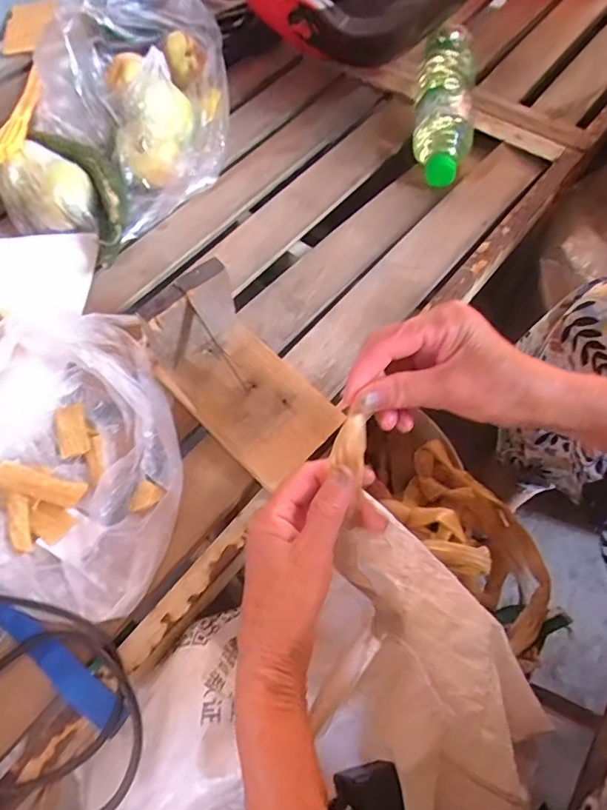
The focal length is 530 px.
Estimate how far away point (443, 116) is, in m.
0.578
